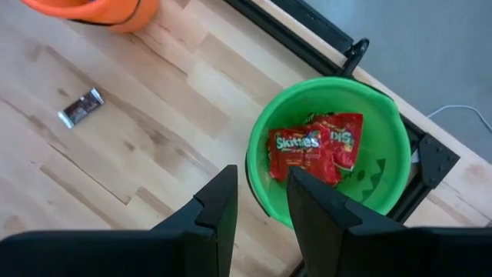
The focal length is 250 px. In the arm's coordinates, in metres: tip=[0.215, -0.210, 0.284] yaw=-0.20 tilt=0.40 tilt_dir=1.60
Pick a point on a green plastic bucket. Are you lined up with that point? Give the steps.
Green plastic bucket: pixel (373, 185)
Where the gripper would land: (269, 155)
Offset right in the image ≈ 0.122 m
Offset up in the image ≈ -0.033 m
Image right, in the arm's axes = (cos(yaw), sin(yaw)) = (cos(-0.20), sin(-0.20)) = (0.980, -0.199)
Image up, in the arm's axes = (-sin(yaw), cos(yaw)) = (0.199, 0.980)
Move = offset right × image right + offset up × image up = 0.122 × (0.980, -0.199) + (-0.033) × (0.199, 0.980) = (0.113, -0.057) m
New position = tip + move = (0.215, -0.210) + (0.113, -0.057) = (0.328, -0.267) m
Distance to move = √(0.113² + (-0.057)²) = 0.127 m
Lined up (within 0.02 m)? 0.127 ≥ 0.02, so no
